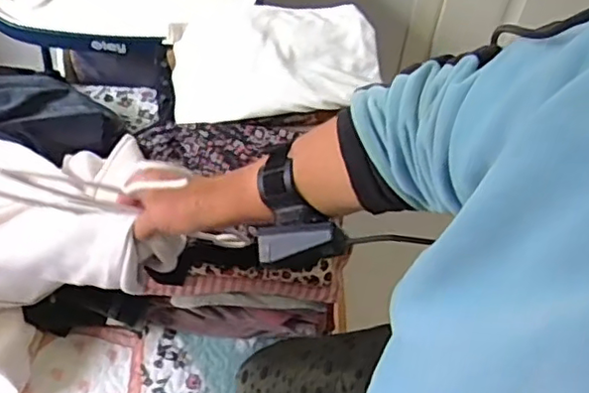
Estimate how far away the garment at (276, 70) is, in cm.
99.3
